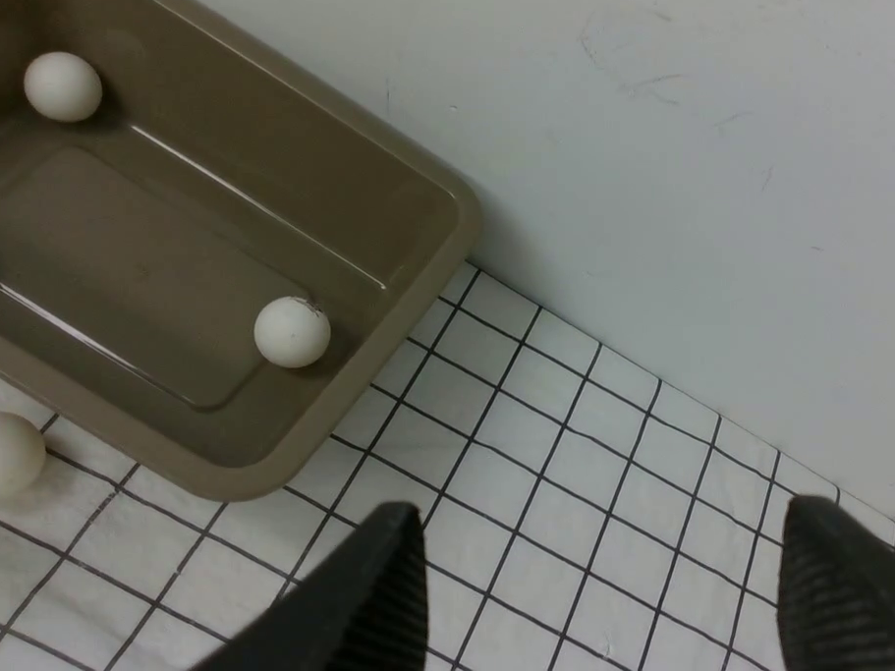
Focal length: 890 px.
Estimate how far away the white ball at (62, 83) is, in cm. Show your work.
Real size: about 3.9 cm
Edges: (62, 52), (62, 121)
Apparent size = 121 - 52 = 69 px
Depth = focal length * real size / apparent size = 890 * 3.9 / 69 = 50.3 cm
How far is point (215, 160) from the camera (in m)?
0.558
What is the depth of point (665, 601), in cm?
51.9
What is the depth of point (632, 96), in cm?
45.4
